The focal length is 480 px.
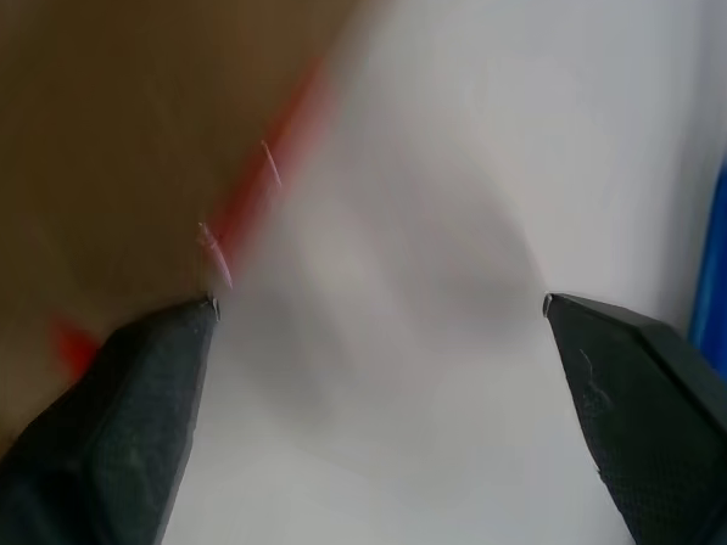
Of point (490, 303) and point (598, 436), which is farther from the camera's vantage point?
point (490, 303)

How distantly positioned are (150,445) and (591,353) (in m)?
0.073

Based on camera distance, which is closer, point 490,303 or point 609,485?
point 609,485

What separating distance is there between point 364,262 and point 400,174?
23mm

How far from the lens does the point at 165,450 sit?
0.239 feet

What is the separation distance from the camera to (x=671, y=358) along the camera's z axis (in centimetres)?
6.7

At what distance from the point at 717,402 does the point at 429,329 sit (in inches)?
2.51

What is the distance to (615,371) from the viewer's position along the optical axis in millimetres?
76

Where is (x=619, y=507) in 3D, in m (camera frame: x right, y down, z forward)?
(0.040, 0.037, 0.075)

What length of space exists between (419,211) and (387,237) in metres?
0.010

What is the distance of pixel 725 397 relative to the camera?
6.1cm

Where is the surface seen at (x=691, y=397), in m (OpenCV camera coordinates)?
(0.042, 0.016, 0.062)

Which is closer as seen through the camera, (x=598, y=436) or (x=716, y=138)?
(x=598, y=436)

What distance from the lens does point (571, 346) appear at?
3.62 inches

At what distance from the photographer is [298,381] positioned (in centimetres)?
11.5

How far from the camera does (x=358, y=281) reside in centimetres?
11.7

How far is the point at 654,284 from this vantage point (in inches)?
4.80
